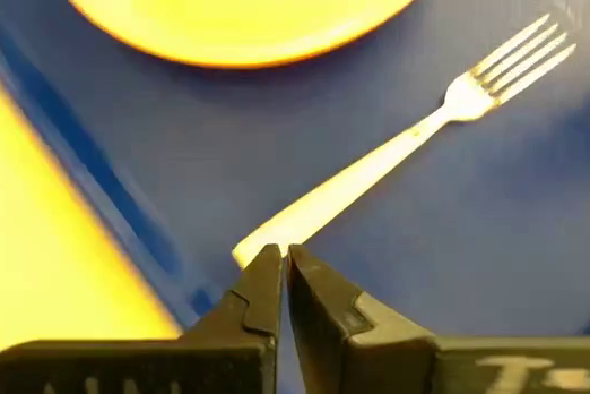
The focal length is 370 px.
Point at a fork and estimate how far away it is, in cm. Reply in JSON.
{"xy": [502, 75], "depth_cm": 19.8}
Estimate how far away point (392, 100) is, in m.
0.200
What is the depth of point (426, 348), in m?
0.038
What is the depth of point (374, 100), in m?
0.200
